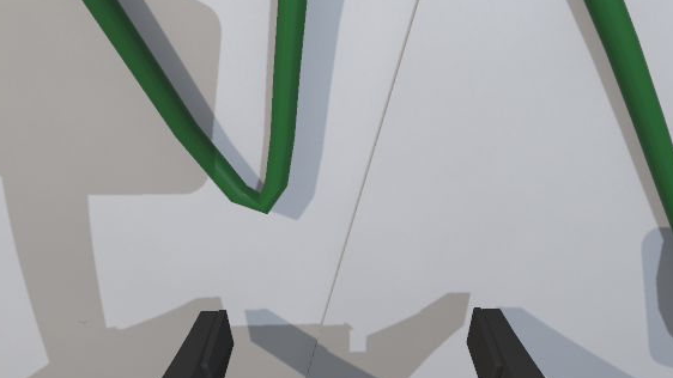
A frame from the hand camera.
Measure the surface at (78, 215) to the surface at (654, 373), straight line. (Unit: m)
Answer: Looks like 0.174 m.
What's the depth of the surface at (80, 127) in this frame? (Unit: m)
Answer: About 0.080 m from the camera.
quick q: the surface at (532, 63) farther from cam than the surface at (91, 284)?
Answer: No
